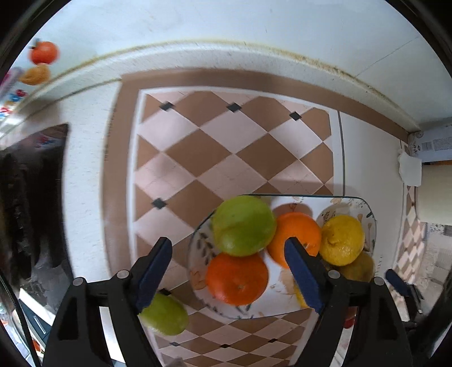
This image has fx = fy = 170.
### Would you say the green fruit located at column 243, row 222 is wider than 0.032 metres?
Yes

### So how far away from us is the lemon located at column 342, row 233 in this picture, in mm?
152 millimetres

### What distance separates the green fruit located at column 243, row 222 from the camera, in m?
0.13 metres

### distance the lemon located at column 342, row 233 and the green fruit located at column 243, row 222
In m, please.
0.12 metres

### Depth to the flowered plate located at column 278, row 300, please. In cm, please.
19 centimetres

